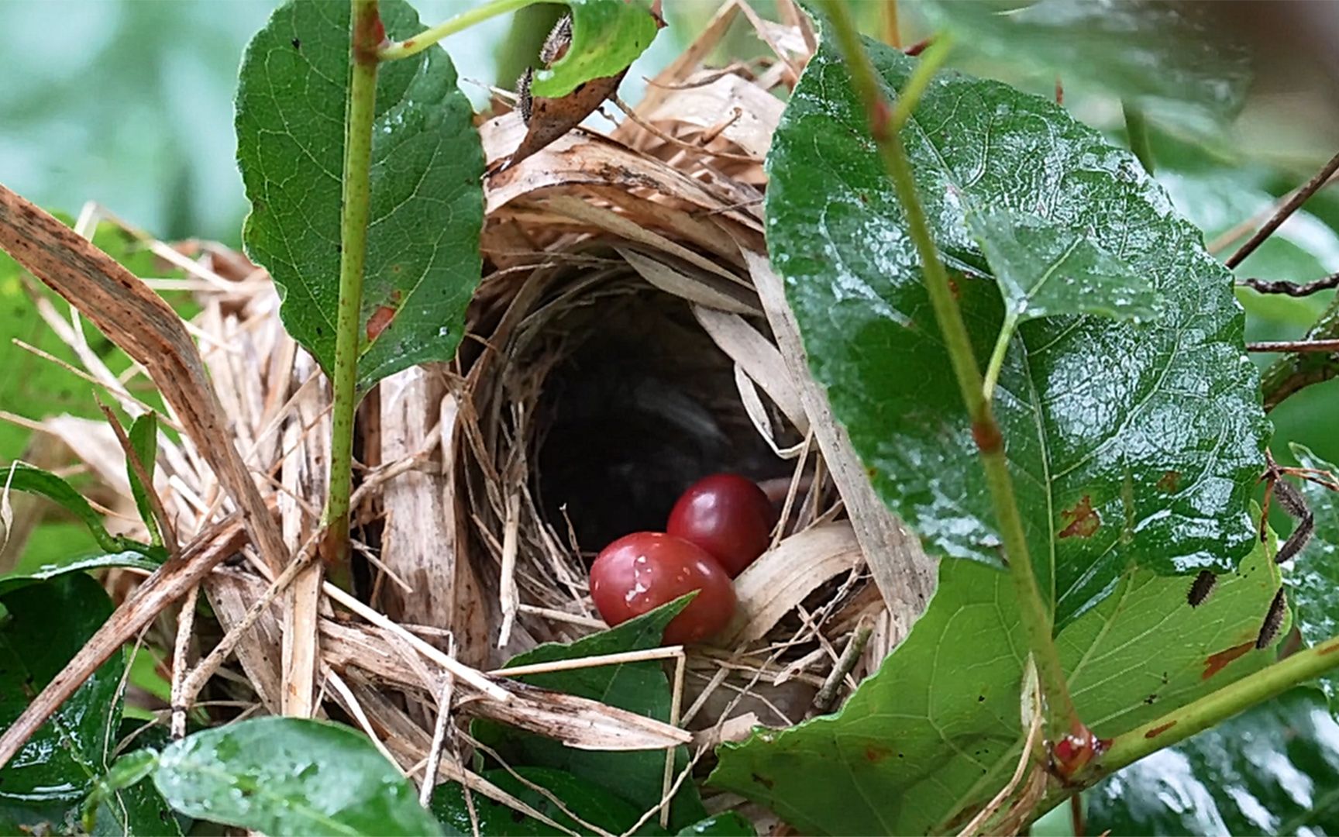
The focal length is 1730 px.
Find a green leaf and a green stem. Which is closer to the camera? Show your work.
Green leaf: pixel (1059, 380), depth: about 21.3 cm
Green stem: pixel (999, 356), depth: about 19.0 cm
Depths: 19.0 < 21.3
Closer to the camera: green stem
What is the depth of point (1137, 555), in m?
0.211
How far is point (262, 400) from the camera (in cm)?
29.2
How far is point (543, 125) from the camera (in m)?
0.252
